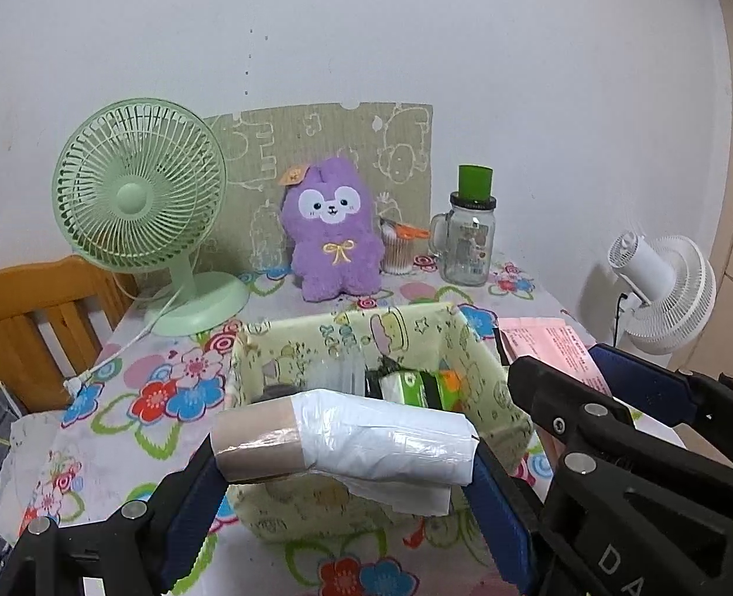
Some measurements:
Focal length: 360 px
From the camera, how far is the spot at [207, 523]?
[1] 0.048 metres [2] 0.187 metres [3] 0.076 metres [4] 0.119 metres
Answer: [3]
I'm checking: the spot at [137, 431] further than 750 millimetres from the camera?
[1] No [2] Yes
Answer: [1]
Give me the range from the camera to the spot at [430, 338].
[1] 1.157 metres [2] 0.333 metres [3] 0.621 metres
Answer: [2]
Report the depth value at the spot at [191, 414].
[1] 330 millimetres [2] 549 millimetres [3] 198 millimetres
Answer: [1]
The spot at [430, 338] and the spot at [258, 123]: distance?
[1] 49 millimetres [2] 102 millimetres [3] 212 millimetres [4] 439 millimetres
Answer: [4]
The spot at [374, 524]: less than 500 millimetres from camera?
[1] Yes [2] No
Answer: [1]
